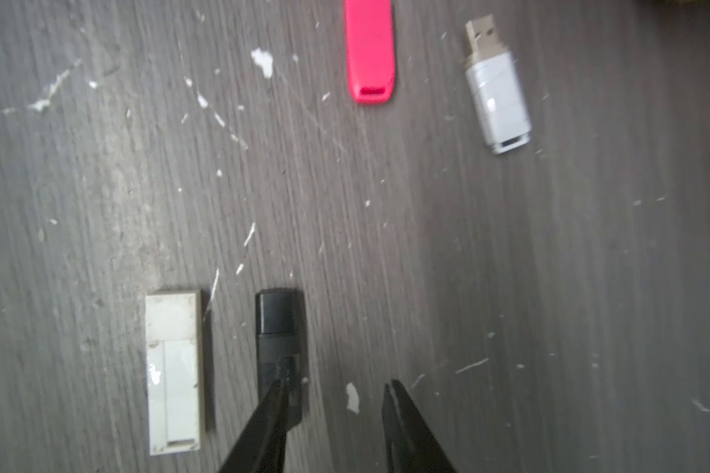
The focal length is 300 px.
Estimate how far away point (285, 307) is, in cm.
11.8
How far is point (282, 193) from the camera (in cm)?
12.3
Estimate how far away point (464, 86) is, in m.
0.135
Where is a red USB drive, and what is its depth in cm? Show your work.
Location: (371, 65)
Opposite edges: (345, 27), (392, 24)
Apparent span = √((392 - 345)² + (27 - 24)²) = 47 px
Actual span ≈ 1.9 cm
Distance from the camera = focal length · actual span / apparent span = 300 · 1.9 / 47 = 12.1 cm
